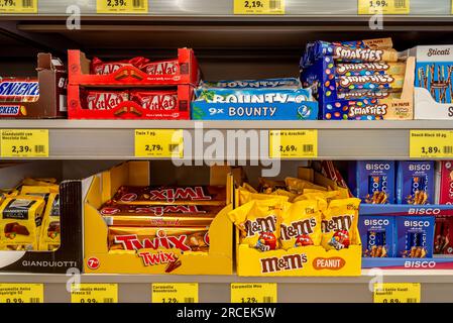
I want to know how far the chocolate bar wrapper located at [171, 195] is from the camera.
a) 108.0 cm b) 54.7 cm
a
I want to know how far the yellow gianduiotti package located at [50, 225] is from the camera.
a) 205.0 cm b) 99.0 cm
b
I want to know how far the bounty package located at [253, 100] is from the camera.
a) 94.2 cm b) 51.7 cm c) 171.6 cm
a
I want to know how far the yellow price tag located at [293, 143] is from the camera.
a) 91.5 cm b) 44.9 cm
a
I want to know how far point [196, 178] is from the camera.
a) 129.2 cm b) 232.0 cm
a
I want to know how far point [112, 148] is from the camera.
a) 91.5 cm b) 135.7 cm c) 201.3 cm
a
